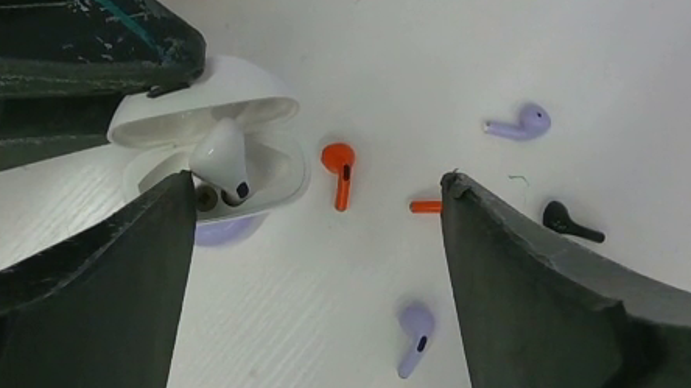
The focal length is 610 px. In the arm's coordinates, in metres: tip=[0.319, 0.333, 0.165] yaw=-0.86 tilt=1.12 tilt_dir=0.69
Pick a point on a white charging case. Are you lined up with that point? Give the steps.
White charging case: pixel (164, 128)
Spot straight below the gripper: (316, 188)
Offset right in the picture ~ -0.038 m
Offset up in the picture ~ 0.013 m
Picture right, in the arm's axes = (cos(yaw), sin(yaw)) = (cos(-0.86), sin(-0.86)) = (0.652, -0.758)
Picture up, in the arm's axes = (-sin(yaw), cos(yaw)) = (0.758, 0.652)
Move = offset right * picture right + offset up * picture up = -0.038 * (0.652, -0.758) + 0.013 * (0.758, 0.652) = (-0.015, 0.037) m
New position = tip + move = (0.319, 0.333) + (-0.015, 0.037) = (0.304, 0.370) m
Distance to move = sqrt((-0.015)**2 + 0.037**2) = 0.040 m
Lined up (within 0.02 m)? 0.040 >= 0.02, so no
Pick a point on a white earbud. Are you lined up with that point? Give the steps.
White earbud: pixel (217, 161)
Spot straight below the gripper: (316, 188)
Offset right in the picture ~ -0.025 m
Offset up in the picture ~ 0.005 m
Picture right, in the arm's axes = (cos(yaw), sin(yaw)) = (cos(-0.86), sin(-0.86)) = (0.652, -0.758)
Picture up, in the arm's axes = (-sin(yaw), cos(yaw)) = (0.758, 0.652)
Move = offset right * picture right + offset up * picture up = -0.025 * (0.652, -0.758) + 0.005 * (0.758, 0.652) = (-0.013, 0.022) m
New position = tip + move = (0.319, 0.333) + (-0.013, 0.022) = (0.306, 0.355) m
Distance to move = sqrt((-0.013)**2 + 0.022**2) = 0.026 m
Lined up (within 0.02 m)? 0.026 >= 0.02, so no
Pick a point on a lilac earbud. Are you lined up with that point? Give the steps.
Lilac earbud: pixel (534, 120)
Spot straight below the gripper: (316, 188)
Offset right in the picture ~ 0.111 m
Offset up in the picture ~ 0.048 m
Picture right, in the arm's axes = (cos(yaw), sin(yaw)) = (cos(-0.86), sin(-0.86)) = (0.652, -0.758)
Picture up, in the arm's axes = (-sin(yaw), cos(yaw)) = (0.758, 0.652)
Move = offset right * picture right + offset up * picture up = 0.111 * (0.652, -0.758) + 0.048 * (0.758, 0.652) = (0.109, -0.053) m
New position = tip + move = (0.319, 0.333) + (0.109, -0.053) = (0.428, 0.280) m
Distance to move = sqrt(0.109**2 + (-0.053)**2) = 0.121 m
Lined up (within 0.02 m)? 0.121 >= 0.02, so no
